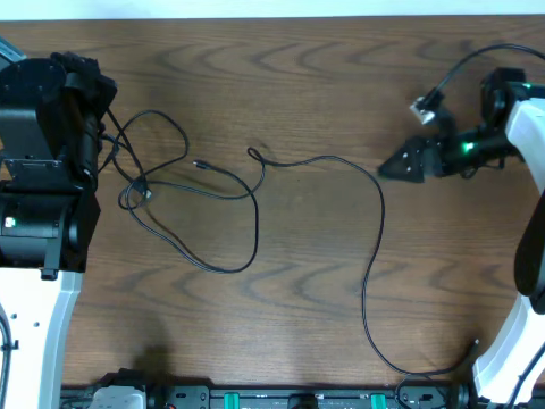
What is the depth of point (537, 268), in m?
0.508
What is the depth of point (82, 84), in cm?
51.9
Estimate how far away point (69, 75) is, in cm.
50.9
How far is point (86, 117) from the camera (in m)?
0.506
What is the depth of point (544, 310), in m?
0.529
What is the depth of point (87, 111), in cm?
51.3
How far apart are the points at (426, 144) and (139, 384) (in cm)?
53.2
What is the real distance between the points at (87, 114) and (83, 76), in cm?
3.8
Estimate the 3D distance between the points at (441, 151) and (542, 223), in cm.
28.3
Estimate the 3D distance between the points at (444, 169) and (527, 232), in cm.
24.2
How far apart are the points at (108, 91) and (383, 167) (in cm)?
45.7
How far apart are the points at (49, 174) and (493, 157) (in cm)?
60.2
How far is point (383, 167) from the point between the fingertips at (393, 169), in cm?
5.3
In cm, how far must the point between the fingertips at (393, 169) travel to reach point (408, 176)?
8.4
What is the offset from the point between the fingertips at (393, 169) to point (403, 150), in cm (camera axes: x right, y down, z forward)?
-0.6, -2.3, -8.4
